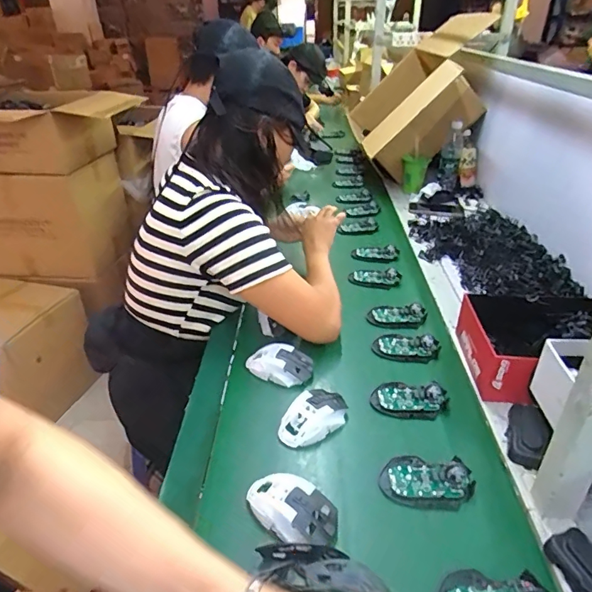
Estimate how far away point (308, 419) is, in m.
0.665
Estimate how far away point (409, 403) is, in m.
0.707
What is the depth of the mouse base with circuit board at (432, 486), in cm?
58.6
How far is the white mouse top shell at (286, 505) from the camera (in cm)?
55.3
